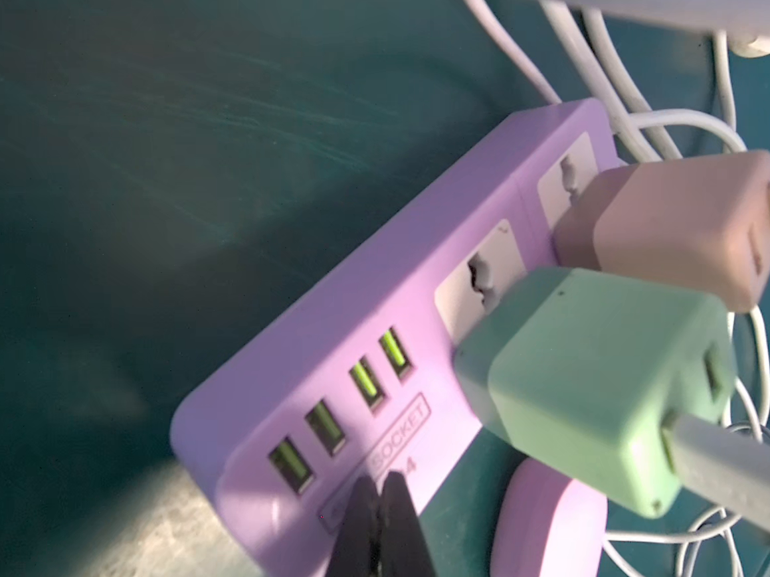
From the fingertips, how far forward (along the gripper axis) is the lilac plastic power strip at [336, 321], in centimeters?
2.0 cm.

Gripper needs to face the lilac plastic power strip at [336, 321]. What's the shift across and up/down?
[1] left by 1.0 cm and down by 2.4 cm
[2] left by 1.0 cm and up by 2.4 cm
[2]

